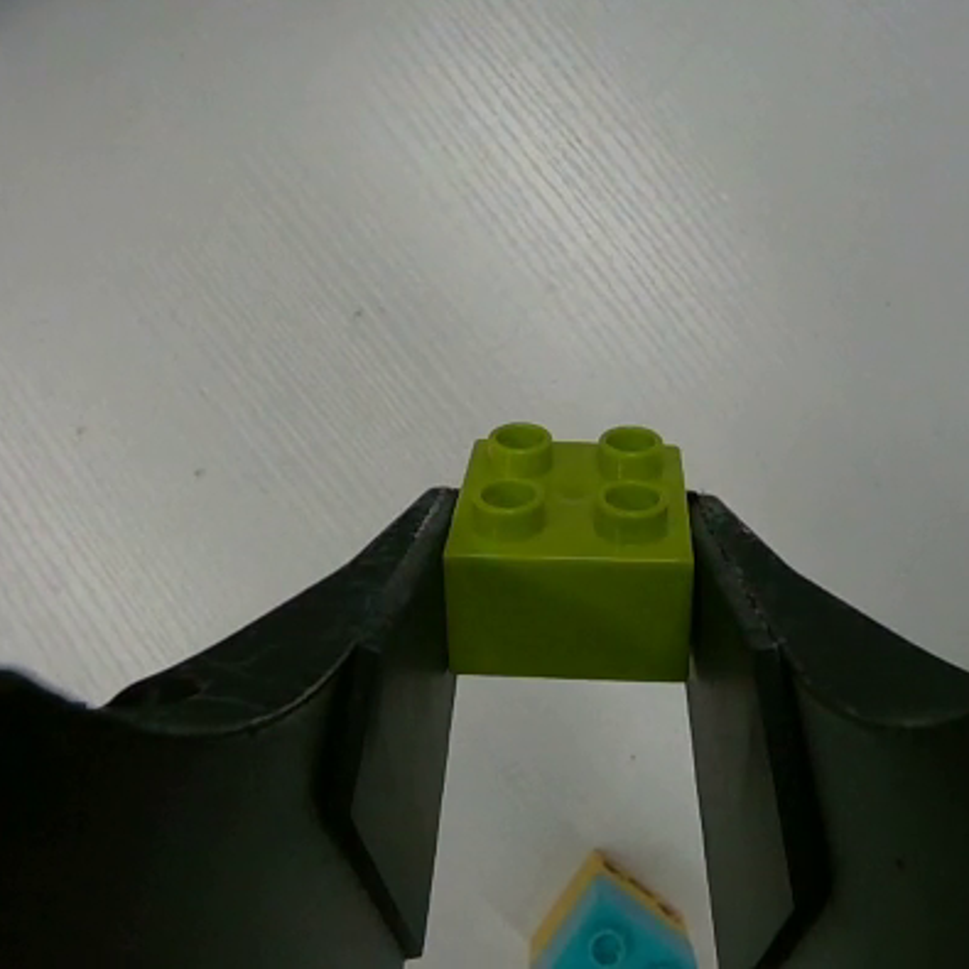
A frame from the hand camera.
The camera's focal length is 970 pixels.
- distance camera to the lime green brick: 12.1 cm
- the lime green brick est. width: 3.0 cm
